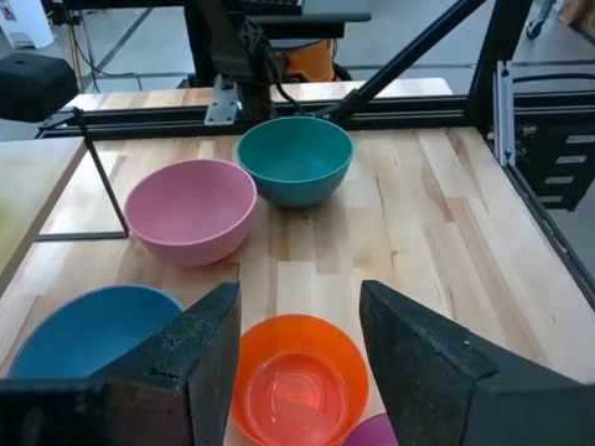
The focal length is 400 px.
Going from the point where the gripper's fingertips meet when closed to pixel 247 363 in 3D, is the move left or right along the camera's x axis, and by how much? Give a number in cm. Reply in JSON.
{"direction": "left", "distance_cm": 4.7}

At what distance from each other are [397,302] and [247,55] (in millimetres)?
536

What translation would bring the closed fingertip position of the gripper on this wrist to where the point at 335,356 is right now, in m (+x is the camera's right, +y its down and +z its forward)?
(0.032, 0.101, 0.257)

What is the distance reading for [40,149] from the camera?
1.275ft

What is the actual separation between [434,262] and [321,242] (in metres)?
0.131

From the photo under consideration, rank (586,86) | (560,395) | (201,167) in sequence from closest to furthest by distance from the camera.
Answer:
(560,395) → (201,167) → (586,86)

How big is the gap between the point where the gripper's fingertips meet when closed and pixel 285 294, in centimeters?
33.5

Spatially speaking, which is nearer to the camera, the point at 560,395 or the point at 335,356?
the point at 560,395

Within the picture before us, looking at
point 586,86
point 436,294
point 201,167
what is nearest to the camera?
point 436,294

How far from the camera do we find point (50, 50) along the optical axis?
3166mm

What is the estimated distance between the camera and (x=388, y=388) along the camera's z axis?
0.088 m

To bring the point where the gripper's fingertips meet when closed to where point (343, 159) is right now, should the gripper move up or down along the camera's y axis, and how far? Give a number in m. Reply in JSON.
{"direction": "up", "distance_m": 0.103}

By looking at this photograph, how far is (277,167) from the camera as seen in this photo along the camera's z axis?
0.575 metres

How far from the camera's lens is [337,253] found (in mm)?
481

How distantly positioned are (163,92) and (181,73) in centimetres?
210.4

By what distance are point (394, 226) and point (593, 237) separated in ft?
5.133

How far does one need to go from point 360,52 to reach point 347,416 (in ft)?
9.753

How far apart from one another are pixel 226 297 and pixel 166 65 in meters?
3.136

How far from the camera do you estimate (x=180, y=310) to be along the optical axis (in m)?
0.340

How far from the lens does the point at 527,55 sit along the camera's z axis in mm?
3094

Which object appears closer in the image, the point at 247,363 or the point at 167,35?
the point at 247,363

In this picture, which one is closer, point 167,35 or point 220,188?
point 220,188

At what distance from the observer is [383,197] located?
0.555m

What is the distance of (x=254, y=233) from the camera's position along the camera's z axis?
506 millimetres

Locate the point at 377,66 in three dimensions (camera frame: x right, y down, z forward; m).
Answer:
(0.533, -1.060, 2.770)

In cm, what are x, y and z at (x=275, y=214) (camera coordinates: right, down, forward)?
(-3.0, -1.0, 53.1)

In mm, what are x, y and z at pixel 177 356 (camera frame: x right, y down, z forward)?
(-20, 22, 64)
